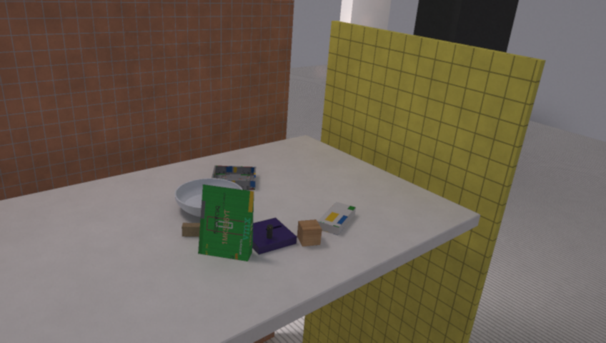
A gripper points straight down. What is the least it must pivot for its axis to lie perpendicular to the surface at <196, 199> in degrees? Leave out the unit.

1

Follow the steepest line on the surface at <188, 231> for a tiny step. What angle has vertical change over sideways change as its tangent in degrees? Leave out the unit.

90

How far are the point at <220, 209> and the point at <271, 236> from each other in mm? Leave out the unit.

107

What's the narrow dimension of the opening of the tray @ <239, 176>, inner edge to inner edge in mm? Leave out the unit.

71

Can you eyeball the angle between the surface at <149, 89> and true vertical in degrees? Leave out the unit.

0

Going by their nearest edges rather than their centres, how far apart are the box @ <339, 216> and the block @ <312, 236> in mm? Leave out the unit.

22

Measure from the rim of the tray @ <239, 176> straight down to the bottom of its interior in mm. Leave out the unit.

19

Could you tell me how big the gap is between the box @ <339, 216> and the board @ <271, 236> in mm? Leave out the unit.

62

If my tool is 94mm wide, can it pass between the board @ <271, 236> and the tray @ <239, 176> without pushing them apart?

yes

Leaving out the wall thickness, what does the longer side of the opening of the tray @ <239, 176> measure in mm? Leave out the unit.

89

